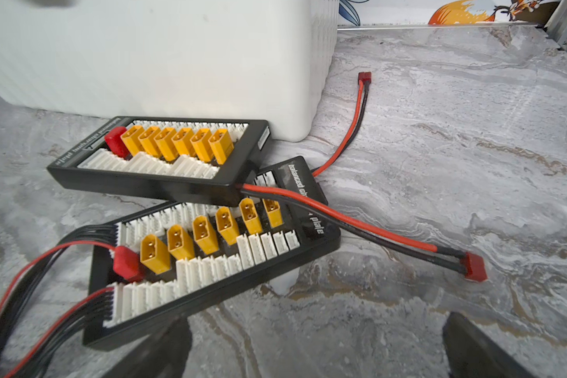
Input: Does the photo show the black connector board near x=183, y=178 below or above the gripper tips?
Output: above
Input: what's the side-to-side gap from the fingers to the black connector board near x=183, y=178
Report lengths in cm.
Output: left 8.3 cm
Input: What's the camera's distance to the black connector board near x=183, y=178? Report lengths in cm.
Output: 15.9 cm
